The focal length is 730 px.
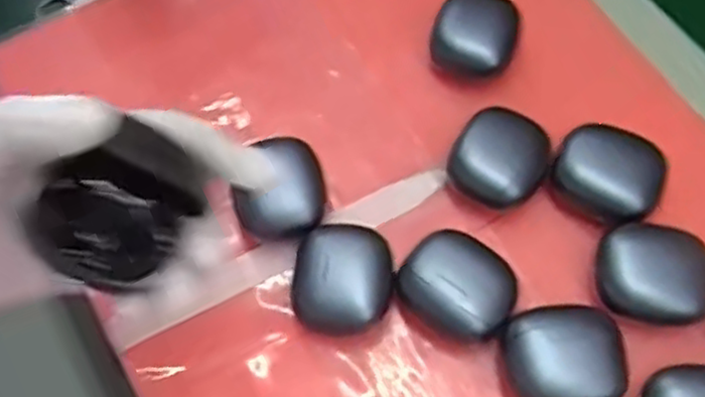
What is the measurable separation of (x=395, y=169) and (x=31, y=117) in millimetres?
233

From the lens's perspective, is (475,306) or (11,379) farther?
(11,379)

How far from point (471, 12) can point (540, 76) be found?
0.182 feet

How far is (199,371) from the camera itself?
0.37 metres

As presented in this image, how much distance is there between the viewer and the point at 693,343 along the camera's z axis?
35.7 centimetres

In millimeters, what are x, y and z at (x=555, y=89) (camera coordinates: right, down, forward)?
(121, -65, 434)

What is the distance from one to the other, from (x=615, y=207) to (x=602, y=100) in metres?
0.09

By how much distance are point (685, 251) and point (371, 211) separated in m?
0.16

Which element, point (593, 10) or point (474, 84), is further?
point (593, 10)

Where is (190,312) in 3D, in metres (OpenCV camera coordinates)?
(-0.085, 0.060, 0.384)

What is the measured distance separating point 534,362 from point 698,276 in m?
0.10

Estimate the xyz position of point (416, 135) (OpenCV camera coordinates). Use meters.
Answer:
(0.038, -0.038, 0.435)

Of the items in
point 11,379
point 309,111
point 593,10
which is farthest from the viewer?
point 11,379

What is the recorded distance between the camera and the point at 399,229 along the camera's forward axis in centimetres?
39.8

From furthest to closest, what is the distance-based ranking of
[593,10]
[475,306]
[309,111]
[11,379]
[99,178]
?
[11,379]
[593,10]
[309,111]
[475,306]
[99,178]

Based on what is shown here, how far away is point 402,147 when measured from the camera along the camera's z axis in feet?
1.41

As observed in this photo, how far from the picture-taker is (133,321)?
0.38 meters

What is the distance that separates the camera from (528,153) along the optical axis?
1.261ft

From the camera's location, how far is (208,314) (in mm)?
383

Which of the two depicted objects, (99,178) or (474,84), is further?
(474,84)

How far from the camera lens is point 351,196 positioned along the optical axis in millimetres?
410

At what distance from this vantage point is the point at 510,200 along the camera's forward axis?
0.38 m

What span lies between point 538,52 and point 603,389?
20.0 centimetres
